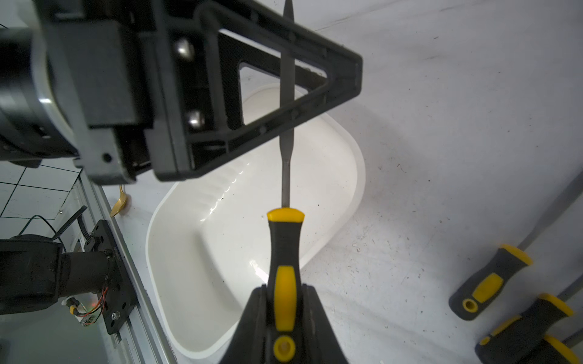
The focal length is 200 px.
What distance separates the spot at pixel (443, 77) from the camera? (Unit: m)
approximately 0.21 meters
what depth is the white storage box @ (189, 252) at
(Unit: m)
approximately 0.28 meters
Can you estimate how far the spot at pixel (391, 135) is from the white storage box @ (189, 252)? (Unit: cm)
approximately 28 centimeters
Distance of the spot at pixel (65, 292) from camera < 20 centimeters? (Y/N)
N
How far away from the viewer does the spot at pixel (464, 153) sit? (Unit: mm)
approximately 184 millimeters
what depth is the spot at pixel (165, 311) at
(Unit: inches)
approximately 9 inches
